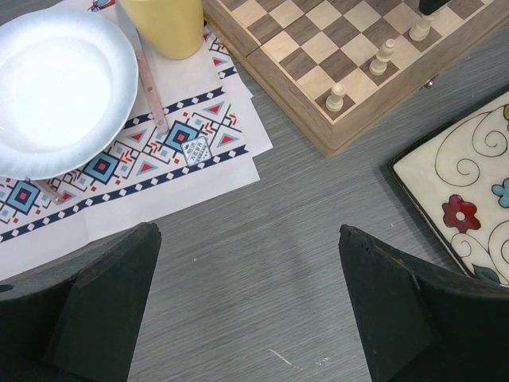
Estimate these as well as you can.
With the picture turned half a revolution, where would the pale pawn at pixel <378, 64> lie relative to the gripper, right or left?
(A) right
(B) left
B
Someone facing the camera is told to glance toward the pale pawn at pixel <378, 64>. With 12 o'clock straight ahead, should they glance nearer 9 o'clock or 3 o'clock?
(A) 3 o'clock
(B) 9 o'clock
B
